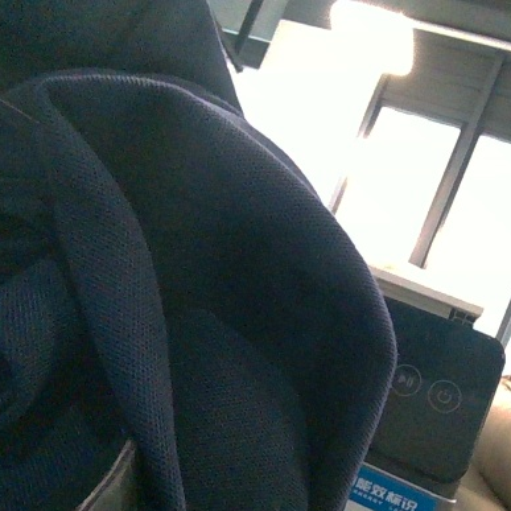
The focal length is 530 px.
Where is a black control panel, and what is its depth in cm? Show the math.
Position in the image: (444, 398)
Endpoints: (396, 471), (449, 320)
Size in pixels = √((449 − 396)² + (471 − 320)²) = 160 px
True size ≈ 8.8 cm
Distance = focal length × true size / size in pixels = 530 × 8.8 / 160 = 29.1 cm
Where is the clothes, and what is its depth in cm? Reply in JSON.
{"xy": [145, 330], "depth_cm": 9.3}
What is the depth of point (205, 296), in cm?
12.6
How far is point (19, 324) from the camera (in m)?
0.094
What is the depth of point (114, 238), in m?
0.095
